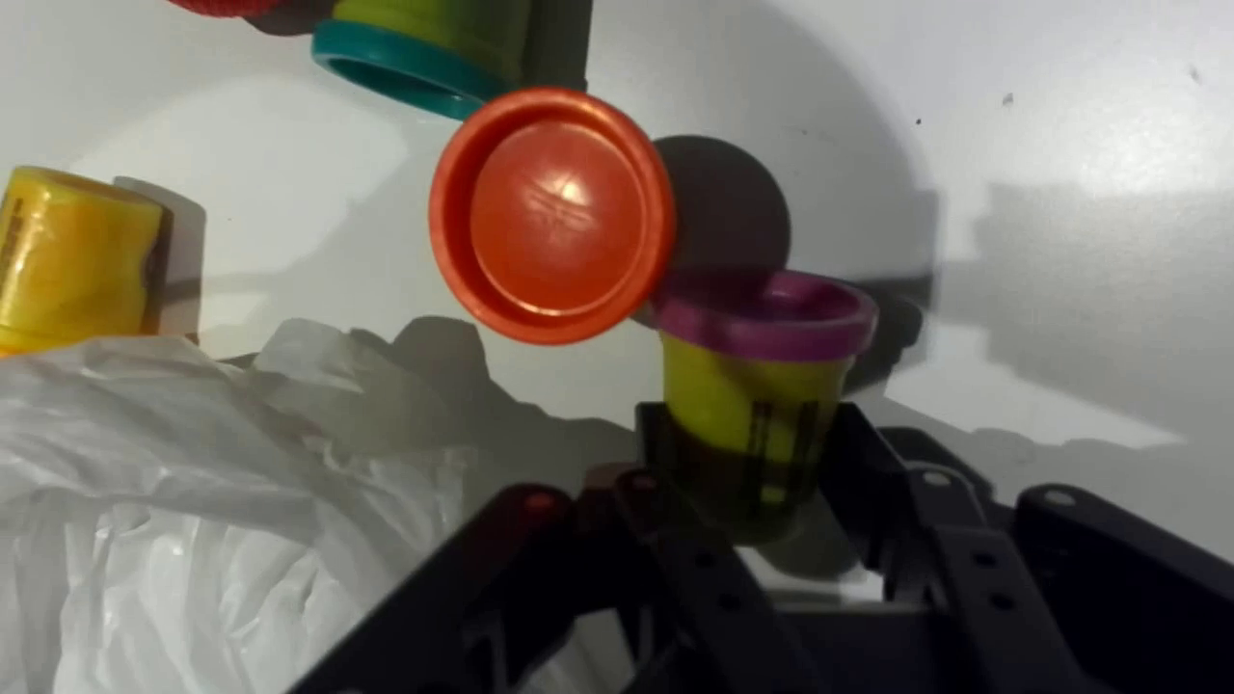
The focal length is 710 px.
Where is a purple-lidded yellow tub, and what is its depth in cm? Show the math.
Location: (756, 386)
Edges: (662, 363), (829, 428)
Apparent span = sqrt((829 - 662)^2 + (428 - 363)^2) = 179 px
Actual span ≈ 3.9 cm
Distance = focal length * actual span / apparent span = 710 * 3.9 / 179 = 15.5 cm
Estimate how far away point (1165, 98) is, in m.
0.157
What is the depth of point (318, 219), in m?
0.221
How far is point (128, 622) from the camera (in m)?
0.268
